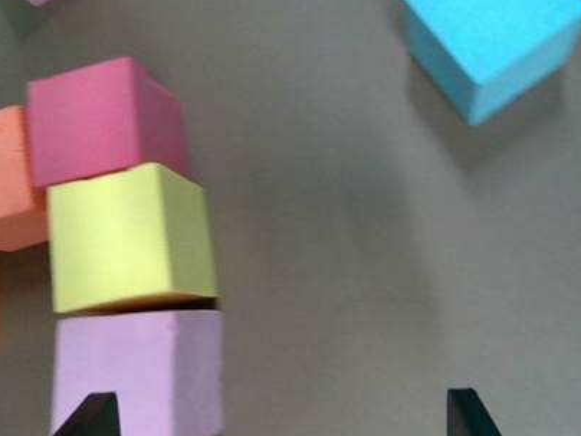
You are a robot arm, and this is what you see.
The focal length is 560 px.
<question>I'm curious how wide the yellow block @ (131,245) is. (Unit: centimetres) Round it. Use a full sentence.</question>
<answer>The span of the yellow block @ (131,245) from edge to edge is 8 centimetres.</answer>
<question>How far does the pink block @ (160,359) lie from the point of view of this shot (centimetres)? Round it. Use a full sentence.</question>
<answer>Seen from the camera, the pink block @ (160,359) lies at a depth of 25 centimetres.</answer>
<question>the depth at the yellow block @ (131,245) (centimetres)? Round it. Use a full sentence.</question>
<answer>The z-distance from the camera to the yellow block @ (131,245) is 26 centimetres.</answer>
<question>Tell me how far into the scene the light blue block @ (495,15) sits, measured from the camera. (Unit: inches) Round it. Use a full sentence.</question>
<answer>The light blue block @ (495,15) is at a depth of 10 inches.</answer>
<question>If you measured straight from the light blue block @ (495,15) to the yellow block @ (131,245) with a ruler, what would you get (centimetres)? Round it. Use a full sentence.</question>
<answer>A string stretched from the light blue block @ (495,15) to the yellow block @ (131,245) would measure 20 centimetres.</answer>
